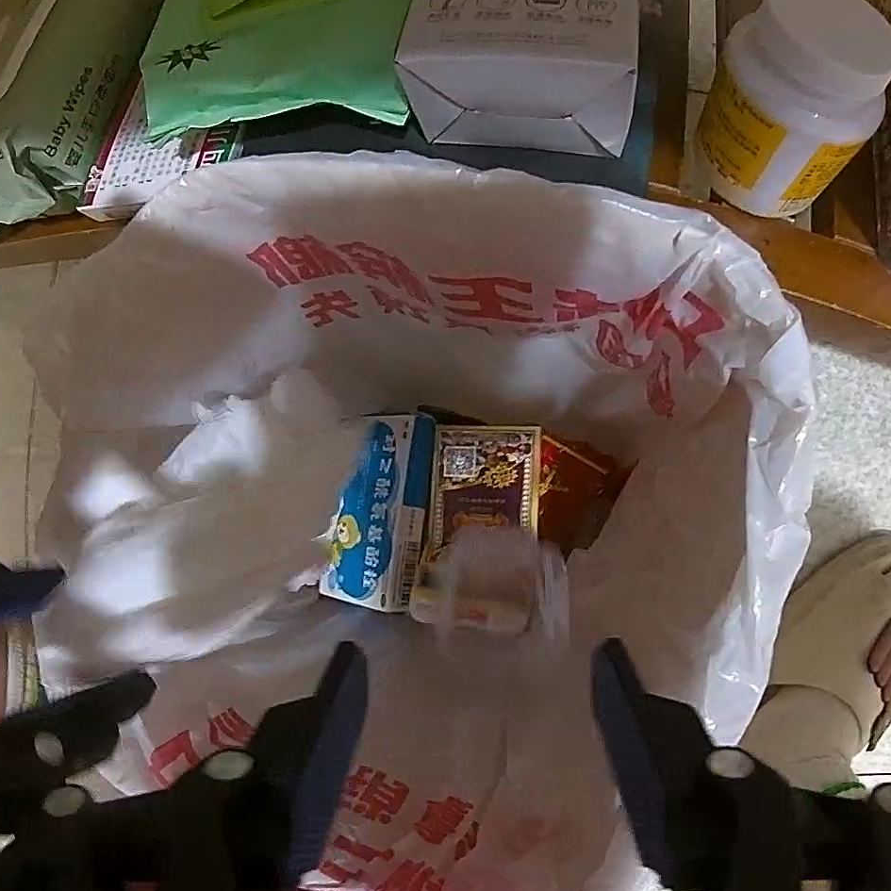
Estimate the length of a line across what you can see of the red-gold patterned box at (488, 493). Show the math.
Real size ≈ 5.8 cm
Opposite edges: (432, 491), (538, 496)
Size in pixels = √((538 − 432)² + (496 − 491)²) = 106 px
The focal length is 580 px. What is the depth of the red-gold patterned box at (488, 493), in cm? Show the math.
Distance from the camera = focal length × real size / size in pixels = 580 × 5.8 / 106 = 31.7 cm
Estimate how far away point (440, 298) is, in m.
0.20
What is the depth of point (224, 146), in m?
0.17
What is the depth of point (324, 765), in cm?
8.5
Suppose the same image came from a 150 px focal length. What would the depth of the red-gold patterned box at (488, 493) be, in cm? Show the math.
Distance from the camera = focal length × real size / size in pixels = 150 × 5.8 / 106 = 8.2 cm
